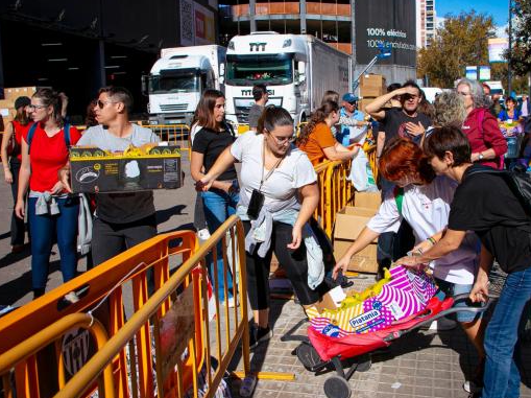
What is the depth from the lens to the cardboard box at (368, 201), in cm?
720.3
